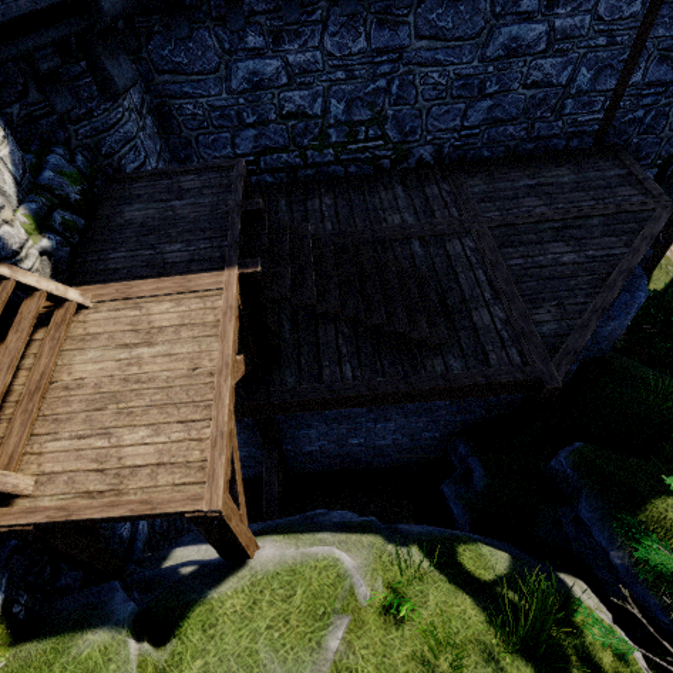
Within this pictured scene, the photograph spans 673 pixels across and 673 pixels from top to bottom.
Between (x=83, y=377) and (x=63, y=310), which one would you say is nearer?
(x=83, y=377)

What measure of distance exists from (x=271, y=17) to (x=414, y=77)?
9.87 feet

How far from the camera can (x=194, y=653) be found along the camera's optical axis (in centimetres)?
377

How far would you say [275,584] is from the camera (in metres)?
4.51

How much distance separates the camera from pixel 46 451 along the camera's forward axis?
428 cm

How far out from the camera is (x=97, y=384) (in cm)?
480

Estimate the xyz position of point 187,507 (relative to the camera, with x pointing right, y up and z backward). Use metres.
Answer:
(-1.33, -1.52, -3.83)

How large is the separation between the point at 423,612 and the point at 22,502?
435 cm

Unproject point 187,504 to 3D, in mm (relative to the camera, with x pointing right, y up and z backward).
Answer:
(-1335, -1500, -3842)

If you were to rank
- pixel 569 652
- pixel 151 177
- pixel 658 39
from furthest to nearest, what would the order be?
1. pixel 658 39
2. pixel 151 177
3. pixel 569 652

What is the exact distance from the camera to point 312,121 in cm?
1011

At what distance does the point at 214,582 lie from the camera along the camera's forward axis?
4.44m

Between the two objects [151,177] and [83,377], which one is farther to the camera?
[151,177]

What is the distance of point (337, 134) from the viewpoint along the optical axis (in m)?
10.4

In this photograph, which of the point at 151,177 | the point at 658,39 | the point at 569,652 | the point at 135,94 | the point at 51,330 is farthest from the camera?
the point at 658,39

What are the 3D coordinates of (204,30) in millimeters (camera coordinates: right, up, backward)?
(-2482, 5590, -8656)

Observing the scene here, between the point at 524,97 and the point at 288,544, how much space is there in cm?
999

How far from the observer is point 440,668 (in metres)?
4.39

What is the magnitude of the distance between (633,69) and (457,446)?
8403 millimetres

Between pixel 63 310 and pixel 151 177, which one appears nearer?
pixel 63 310

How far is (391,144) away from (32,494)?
973 cm

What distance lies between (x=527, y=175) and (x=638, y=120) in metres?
2.73

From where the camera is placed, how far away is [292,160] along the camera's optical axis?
10677 mm
